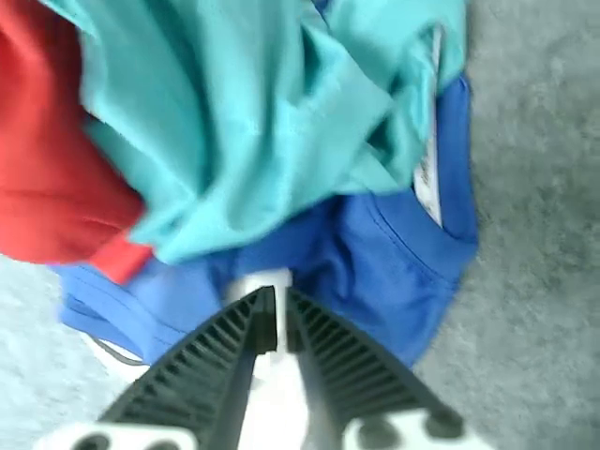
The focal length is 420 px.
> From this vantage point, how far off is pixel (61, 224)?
142 millimetres
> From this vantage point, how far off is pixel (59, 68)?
129 millimetres
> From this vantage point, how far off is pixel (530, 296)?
202 millimetres
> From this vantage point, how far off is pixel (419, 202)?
217 millimetres
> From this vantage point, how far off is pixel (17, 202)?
130 millimetres
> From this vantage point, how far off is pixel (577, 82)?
201 millimetres
